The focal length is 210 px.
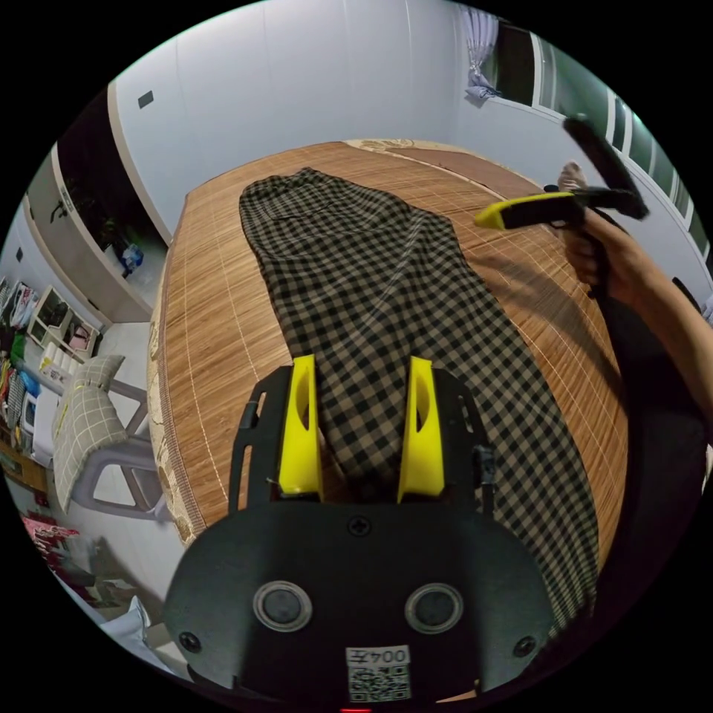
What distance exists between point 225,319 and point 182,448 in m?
0.16

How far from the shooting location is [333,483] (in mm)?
148

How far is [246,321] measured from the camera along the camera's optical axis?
224mm

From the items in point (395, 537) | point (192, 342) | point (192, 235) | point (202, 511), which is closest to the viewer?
point (395, 537)

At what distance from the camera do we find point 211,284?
0.846ft

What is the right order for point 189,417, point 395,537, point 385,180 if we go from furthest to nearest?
point 385,180 > point 189,417 > point 395,537

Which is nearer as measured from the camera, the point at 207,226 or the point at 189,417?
the point at 189,417

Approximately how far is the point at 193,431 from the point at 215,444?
33 mm

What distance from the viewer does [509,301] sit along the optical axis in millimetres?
237

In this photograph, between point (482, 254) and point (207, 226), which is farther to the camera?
point (207, 226)

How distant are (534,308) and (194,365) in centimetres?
45.3

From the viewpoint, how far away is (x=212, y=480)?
14.5 cm

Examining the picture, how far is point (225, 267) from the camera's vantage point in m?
0.27

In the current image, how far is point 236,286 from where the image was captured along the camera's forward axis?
0.828 ft

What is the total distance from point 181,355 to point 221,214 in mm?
439

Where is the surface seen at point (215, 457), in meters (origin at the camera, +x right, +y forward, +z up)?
(-0.134, 0.155, -0.088)

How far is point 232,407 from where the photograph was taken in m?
0.18

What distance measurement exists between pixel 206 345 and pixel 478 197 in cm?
68.4

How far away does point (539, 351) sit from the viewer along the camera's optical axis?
20.4cm

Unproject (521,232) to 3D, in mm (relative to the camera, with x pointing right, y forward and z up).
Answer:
(363, 328, 292)

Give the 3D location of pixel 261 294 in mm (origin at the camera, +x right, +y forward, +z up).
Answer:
(-125, 242, 87)

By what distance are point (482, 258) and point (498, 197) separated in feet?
1.34

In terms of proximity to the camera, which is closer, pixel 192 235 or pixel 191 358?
pixel 191 358
